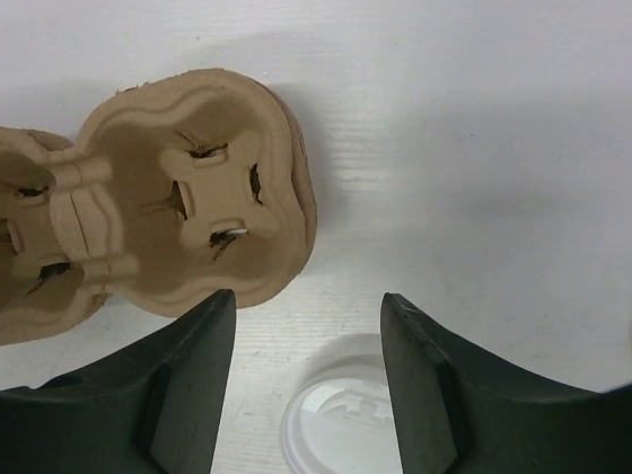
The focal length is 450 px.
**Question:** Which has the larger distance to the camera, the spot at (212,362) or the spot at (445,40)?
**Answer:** spot at (445,40)

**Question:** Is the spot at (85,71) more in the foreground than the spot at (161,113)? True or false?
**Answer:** false

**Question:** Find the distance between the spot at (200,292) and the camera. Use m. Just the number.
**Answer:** 0.200

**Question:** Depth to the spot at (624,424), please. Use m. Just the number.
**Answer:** 0.040

